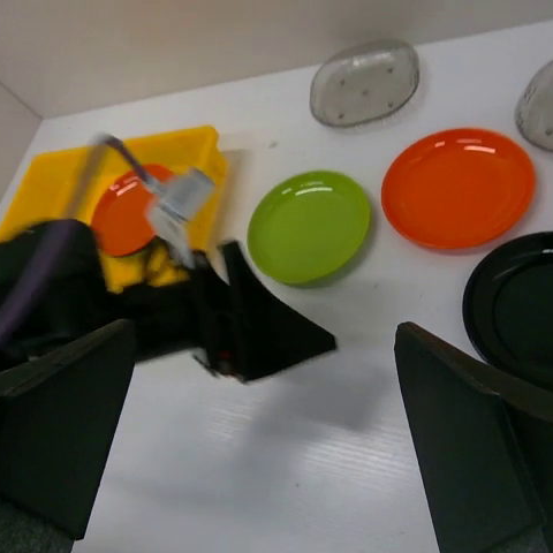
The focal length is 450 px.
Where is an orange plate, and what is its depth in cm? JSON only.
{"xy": [459, 187], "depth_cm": 48.2}
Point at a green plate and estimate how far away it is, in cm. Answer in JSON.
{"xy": [308, 229], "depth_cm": 53.6}
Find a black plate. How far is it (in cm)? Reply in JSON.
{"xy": [551, 300], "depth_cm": 39.5}
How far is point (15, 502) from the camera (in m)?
0.083
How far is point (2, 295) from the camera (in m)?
0.249
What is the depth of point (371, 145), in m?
0.558
